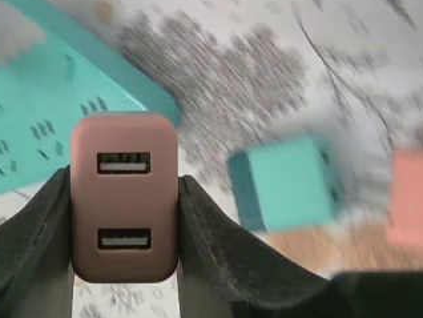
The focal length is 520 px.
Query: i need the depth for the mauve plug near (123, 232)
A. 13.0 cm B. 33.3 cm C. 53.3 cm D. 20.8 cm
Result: A
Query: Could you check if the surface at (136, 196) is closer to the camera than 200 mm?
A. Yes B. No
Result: A
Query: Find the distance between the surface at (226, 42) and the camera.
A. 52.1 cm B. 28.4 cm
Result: B
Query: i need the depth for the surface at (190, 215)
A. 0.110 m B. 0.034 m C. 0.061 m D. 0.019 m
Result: A
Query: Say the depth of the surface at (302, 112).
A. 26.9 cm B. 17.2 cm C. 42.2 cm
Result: A
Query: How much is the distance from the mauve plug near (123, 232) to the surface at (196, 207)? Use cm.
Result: 2.5 cm
